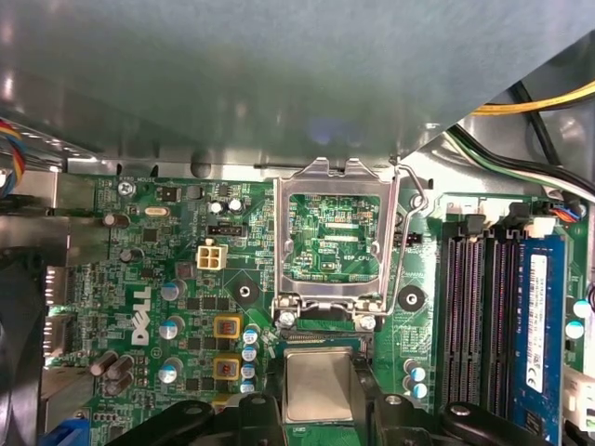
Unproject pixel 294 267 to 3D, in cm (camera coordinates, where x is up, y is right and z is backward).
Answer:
(-1.8, -0.2, -16.8)

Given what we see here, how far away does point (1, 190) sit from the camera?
12.1 centimetres

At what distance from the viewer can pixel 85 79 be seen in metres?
0.079

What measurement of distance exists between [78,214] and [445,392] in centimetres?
17.8

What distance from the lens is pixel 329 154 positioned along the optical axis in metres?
0.145

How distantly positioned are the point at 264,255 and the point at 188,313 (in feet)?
0.143

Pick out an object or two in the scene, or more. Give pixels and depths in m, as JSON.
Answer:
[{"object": "green motherboard", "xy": [157, 268], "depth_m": 0.167}, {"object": "cpu", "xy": [318, 382], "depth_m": 0.159}, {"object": "blue memory stick", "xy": [539, 311], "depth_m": 0.145}]

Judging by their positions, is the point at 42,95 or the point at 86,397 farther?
the point at 86,397

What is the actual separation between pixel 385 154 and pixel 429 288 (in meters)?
0.068

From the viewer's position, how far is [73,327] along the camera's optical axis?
0.166 metres

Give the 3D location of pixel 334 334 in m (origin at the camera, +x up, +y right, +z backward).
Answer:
(-0.048, 0.016, -0.163)

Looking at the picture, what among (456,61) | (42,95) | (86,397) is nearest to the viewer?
(456,61)

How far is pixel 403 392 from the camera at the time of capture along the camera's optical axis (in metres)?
0.165

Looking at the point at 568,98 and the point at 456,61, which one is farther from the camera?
the point at 568,98

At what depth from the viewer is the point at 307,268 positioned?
0.551 ft

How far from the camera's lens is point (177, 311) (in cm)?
16.7

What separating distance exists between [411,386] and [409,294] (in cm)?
4.2

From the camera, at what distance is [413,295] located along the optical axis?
0.551 ft
